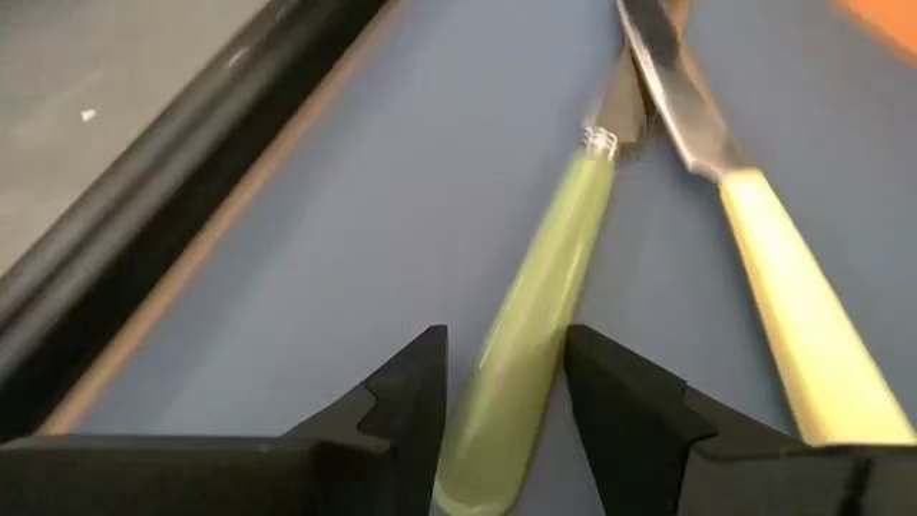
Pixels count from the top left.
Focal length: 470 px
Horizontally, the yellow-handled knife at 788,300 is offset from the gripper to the right.
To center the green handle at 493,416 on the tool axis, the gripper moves 0.1in left and 0.5in down.
